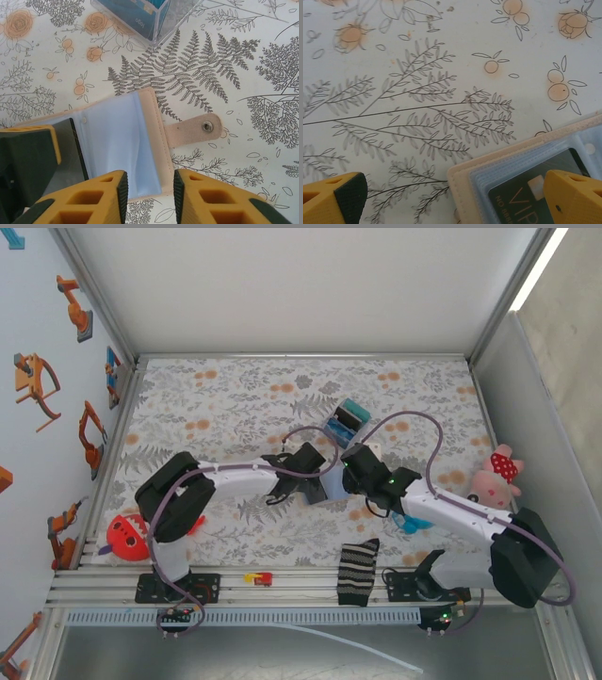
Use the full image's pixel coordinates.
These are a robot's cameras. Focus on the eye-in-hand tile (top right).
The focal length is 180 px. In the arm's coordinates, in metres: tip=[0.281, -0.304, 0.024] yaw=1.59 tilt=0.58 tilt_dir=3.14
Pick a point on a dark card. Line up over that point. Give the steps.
Dark card: pixel (519, 198)
Where the gripper would land: (454, 176)
Offset right in the picture ≈ 0.034 m
Offset up in the picture ≈ -0.011 m
Picture right, in the arm's axes = (cos(yaw), sin(yaw)) = (cos(1.59), sin(1.59)) = (-0.019, 1.000)
Picture up, in the arm's axes = (-sin(yaw), cos(yaw)) = (-1.000, -0.019)
Move = offset right · picture right + offset up · picture up = 0.034 · (-0.019, 1.000) + (-0.011) · (-1.000, -0.019) = (0.010, 0.034) m
New position = tip + move = (0.281, -0.304) + (0.010, 0.034) = (0.291, -0.270) m
Length of the move = √(0.010² + 0.034²) = 0.035 m
Already lined up (within 0.02 m)? 0.035 ≥ 0.02, so no
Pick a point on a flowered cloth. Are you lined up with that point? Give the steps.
Flowered cloth: pixel (419, 56)
Where the gripper would land: (454, 176)
Offset right in the picture ≈ -0.020 m
Offset up in the picture ≈ 0.072 m
Picture right, in the arm's axes = (cos(yaw), sin(yaw)) = (cos(1.59), sin(1.59)) = (-0.019, 1.000)
Picture up, in the arm's axes = (-sin(yaw), cos(yaw)) = (-1.000, -0.019)
Move = offset right · picture right + offset up · picture up = -0.020 · (-0.019, 1.000) + 0.072 · (-1.000, -0.019) = (-0.072, -0.021) m
New position = tip + move = (0.281, -0.304) + (-0.072, -0.021) = (0.209, -0.325) m
Length of the move = √((-0.072)² + (-0.021)²) = 0.075 m
Lined up (within 0.02 m)? 0.075 ≥ 0.02, so no
